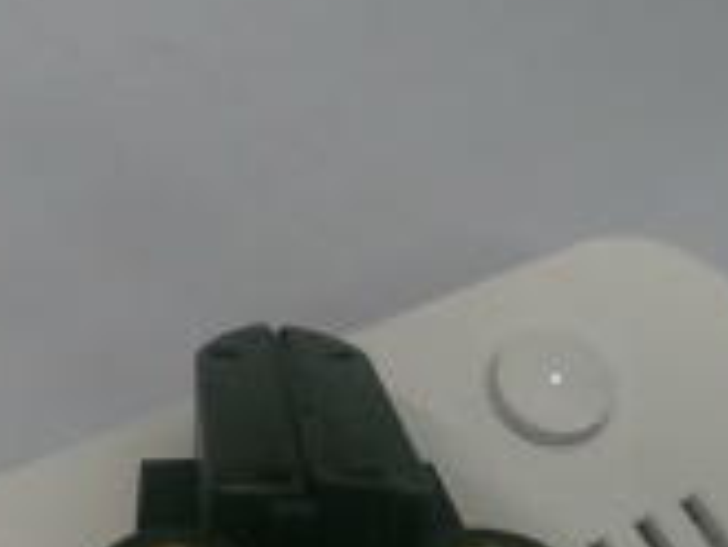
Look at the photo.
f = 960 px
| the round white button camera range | 12.5 centimeters. |
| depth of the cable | Can't see any cable. |
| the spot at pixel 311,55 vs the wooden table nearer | No wooden table visible. |
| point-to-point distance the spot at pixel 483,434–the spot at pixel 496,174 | 7.6 centimeters. |
